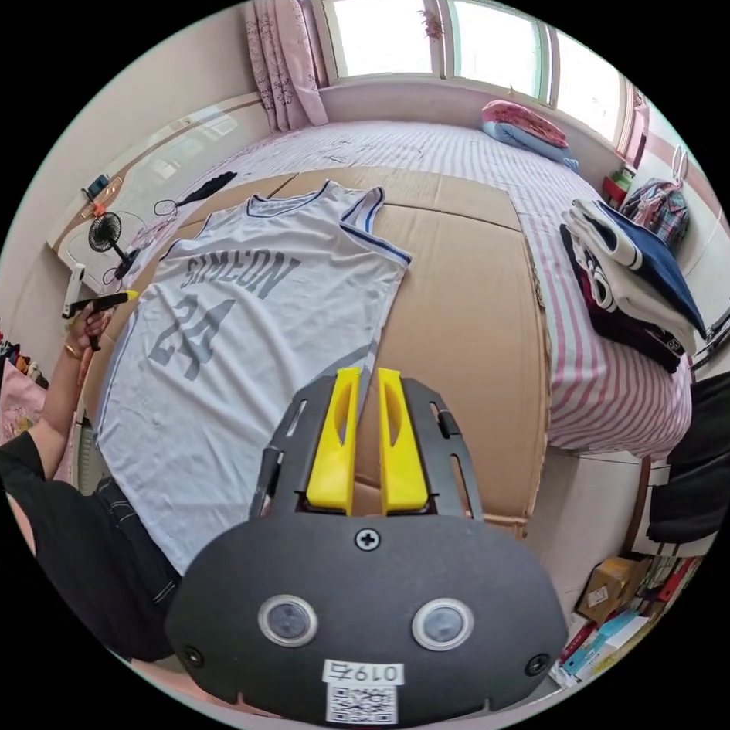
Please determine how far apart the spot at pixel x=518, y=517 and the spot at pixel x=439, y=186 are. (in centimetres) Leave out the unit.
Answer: 64.4
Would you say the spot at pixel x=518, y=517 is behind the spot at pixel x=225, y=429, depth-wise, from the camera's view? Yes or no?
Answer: No
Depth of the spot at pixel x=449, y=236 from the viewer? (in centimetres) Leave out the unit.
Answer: 31.9
